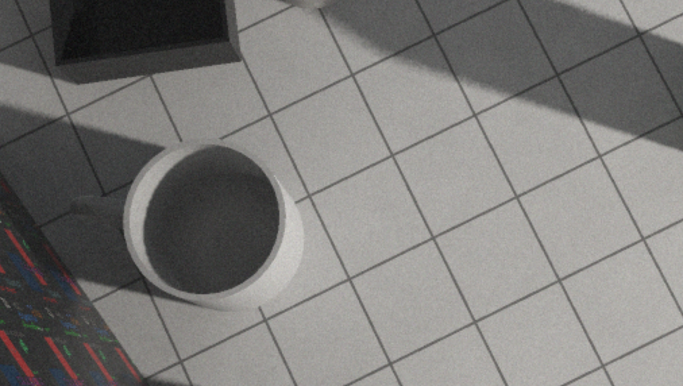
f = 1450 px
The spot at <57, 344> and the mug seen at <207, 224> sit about 6 in from each other.
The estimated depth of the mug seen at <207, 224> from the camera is 31 in.
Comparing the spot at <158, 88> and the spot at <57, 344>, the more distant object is the spot at <158, 88>.
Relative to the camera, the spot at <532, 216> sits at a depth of 31 in.
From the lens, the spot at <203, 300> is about 27 in away.
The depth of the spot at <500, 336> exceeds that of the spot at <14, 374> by 9 in.
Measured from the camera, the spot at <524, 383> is 30 in away.
